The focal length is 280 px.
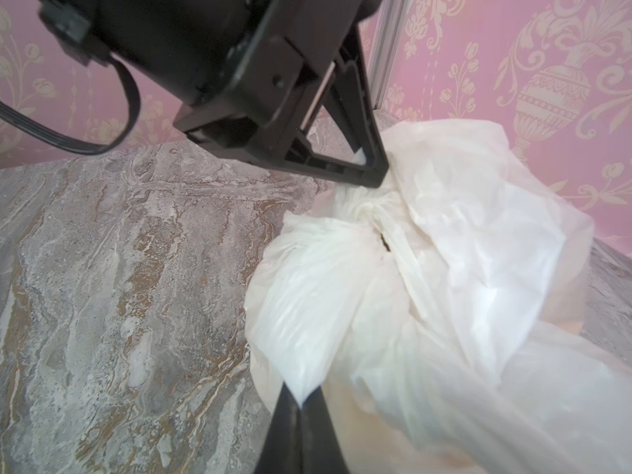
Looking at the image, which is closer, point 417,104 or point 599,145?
point 599,145

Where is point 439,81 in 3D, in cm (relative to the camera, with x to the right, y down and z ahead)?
(23.3, -27.7, 54.3)

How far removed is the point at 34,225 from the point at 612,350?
0.568m

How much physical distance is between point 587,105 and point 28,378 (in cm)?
64.2

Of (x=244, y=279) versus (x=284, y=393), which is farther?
(x=244, y=279)

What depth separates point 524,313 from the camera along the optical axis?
94 millimetres

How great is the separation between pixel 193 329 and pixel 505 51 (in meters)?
0.561

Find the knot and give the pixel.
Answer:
[372, 211]

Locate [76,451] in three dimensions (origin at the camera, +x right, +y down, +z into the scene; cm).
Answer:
(-14.4, 12.1, 16.8)

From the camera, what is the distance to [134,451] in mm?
172

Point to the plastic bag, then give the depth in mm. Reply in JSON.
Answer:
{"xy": [441, 285], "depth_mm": 100}

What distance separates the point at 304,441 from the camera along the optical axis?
0.067m

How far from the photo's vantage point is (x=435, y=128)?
0.523ft

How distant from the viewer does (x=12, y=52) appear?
0.319 m

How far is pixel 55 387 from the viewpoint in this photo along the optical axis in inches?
7.36

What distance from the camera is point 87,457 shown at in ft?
0.546

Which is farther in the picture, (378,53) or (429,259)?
(378,53)

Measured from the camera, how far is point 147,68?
0.293 feet

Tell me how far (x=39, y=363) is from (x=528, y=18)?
2.171ft
